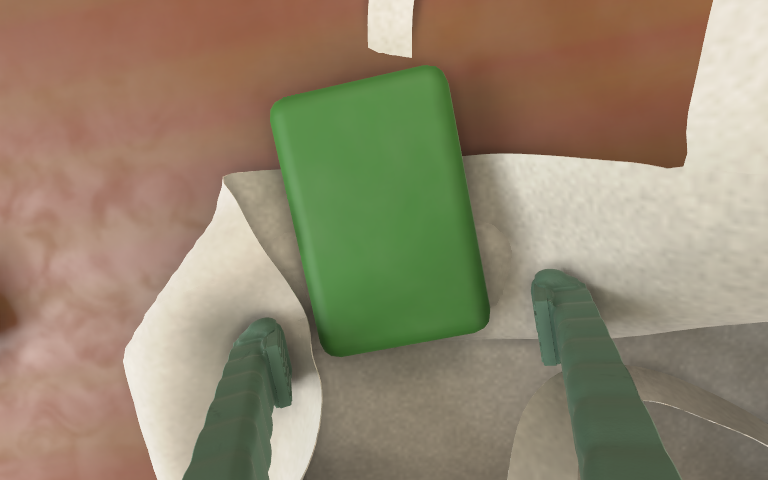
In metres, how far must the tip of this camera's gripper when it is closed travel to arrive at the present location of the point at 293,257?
0.08

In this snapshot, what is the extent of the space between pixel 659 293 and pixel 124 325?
31.3 cm

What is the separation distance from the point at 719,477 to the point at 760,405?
0.180 feet

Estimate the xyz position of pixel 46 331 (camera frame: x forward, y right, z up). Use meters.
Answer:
(0.267, -0.230, -0.062)

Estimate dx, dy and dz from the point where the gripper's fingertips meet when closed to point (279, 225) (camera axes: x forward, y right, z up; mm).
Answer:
(18, -80, 60)

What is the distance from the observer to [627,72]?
22.8 centimetres

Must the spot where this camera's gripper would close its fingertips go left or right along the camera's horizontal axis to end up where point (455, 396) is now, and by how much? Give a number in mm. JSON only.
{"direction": "right", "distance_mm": 33}

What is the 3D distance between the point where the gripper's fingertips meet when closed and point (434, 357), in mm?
42

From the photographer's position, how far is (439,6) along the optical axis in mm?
229

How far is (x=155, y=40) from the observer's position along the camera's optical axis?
23.9 centimetres

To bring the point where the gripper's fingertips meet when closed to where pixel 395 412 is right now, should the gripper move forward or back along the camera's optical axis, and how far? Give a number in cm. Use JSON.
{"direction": "forward", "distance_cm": 3.3}

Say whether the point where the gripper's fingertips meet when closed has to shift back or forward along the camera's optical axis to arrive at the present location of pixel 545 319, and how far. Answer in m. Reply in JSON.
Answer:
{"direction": "back", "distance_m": 0.046}

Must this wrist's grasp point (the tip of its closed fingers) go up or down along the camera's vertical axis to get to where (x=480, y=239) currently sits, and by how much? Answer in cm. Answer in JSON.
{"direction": "up", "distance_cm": 5.1}

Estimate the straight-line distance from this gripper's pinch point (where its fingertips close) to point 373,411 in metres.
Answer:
0.07

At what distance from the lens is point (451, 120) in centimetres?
20.5

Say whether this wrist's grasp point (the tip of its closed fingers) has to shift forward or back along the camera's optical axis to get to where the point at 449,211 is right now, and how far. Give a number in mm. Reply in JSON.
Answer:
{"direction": "back", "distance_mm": 22}

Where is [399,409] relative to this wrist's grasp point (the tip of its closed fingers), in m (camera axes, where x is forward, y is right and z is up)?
(0.032, -0.004, -0.062)

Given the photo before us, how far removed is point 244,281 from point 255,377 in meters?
0.06

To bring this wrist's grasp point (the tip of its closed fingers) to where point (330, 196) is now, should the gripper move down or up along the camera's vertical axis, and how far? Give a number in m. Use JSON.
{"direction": "up", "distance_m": 0.074}

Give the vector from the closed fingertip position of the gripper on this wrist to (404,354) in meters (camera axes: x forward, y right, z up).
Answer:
(0.028, -0.001, -0.025)
